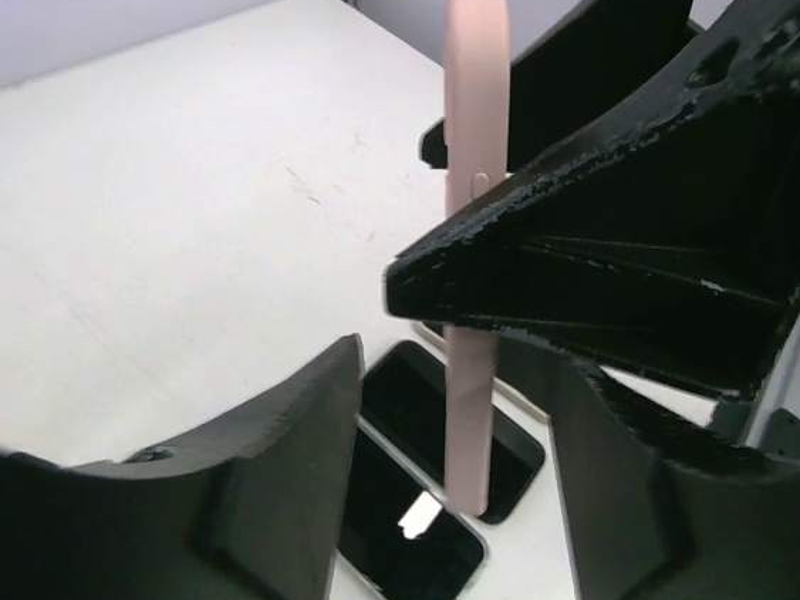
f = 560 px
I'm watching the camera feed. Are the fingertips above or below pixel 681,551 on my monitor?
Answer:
Above
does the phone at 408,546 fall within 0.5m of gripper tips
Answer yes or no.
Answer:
Yes
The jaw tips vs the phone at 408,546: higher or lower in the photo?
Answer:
Higher
